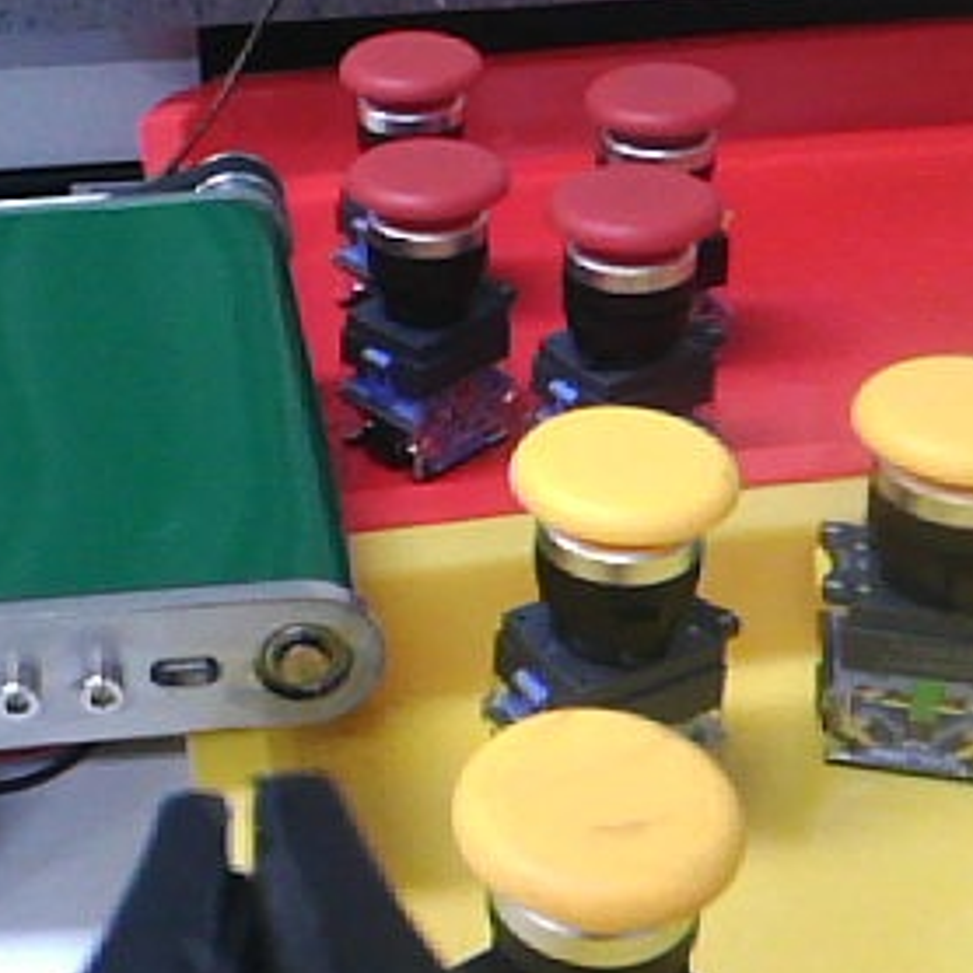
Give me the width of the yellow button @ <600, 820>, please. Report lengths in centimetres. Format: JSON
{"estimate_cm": 3.7}
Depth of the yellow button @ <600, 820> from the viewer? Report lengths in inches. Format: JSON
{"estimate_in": 8.9}
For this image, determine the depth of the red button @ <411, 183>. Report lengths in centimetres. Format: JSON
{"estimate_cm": 39.4}
